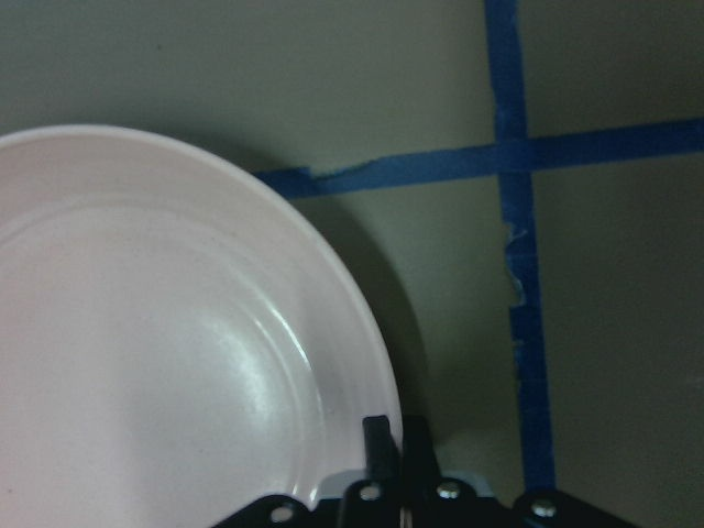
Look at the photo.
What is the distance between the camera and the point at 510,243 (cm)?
16.0 cm from the camera.
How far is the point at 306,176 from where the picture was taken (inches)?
6.5 in from the camera.
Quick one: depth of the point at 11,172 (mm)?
I'd estimate 156 mm.
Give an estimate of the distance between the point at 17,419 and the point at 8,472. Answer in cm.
It's about 2.0 cm.
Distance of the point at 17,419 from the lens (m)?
Roughly 0.177 m from the viewpoint.
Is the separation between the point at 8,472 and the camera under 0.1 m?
Nope
